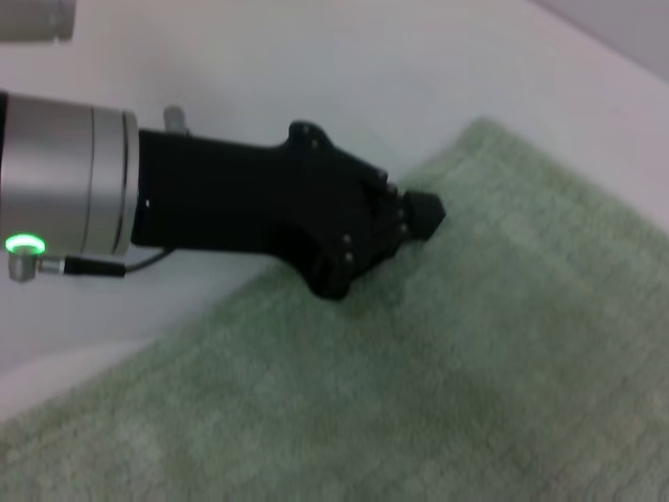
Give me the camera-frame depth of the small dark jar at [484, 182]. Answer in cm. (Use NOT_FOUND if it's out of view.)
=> NOT_FOUND
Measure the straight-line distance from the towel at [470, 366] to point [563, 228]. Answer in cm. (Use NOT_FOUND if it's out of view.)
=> 8.9 cm
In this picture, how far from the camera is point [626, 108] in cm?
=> 35.8 cm
